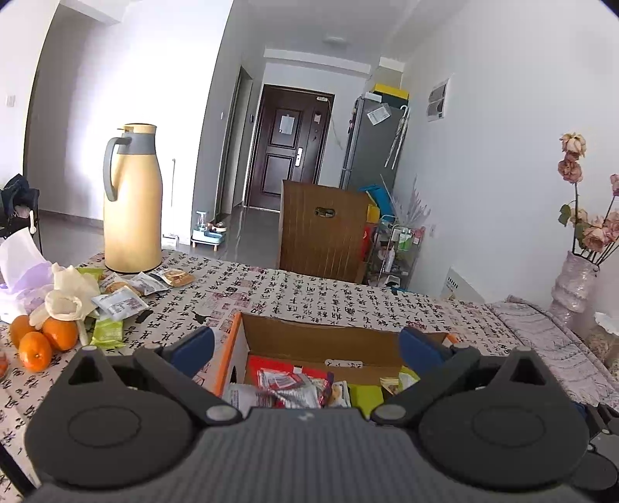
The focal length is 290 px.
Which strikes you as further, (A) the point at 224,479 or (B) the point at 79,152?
(B) the point at 79,152

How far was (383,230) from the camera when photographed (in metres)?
2.303

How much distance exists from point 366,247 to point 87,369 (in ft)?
6.630

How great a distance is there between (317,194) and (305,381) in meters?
1.020

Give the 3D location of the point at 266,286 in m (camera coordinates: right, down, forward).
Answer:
(-0.088, 0.062, 0.625)

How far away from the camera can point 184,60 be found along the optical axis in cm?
214.6

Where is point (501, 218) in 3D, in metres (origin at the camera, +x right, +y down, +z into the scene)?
(0.941, -0.193, 1.168)

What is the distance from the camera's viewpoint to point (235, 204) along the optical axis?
439.5 centimetres

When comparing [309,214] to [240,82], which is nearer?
[309,214]

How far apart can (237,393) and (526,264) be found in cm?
120.5

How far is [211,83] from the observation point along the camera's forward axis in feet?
7.432

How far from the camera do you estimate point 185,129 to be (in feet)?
7.855

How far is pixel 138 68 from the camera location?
2.127 meters

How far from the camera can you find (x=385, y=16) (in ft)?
6.935

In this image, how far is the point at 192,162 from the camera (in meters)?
2.508

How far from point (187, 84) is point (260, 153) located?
2383mm

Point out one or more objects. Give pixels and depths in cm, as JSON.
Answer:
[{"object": "thermos", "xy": [132, 201], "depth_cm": 49.9}]

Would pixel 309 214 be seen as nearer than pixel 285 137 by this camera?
Yes
